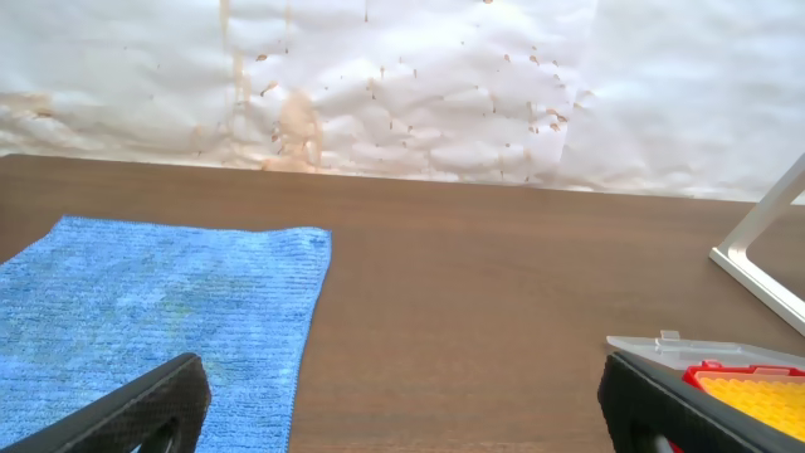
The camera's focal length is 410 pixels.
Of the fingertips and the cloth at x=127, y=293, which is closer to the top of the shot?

the cloth at x=127, y=293

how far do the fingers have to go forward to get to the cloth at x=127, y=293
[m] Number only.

0.206

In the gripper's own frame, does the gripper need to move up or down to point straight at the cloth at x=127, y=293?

down

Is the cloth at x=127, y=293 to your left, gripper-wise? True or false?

true

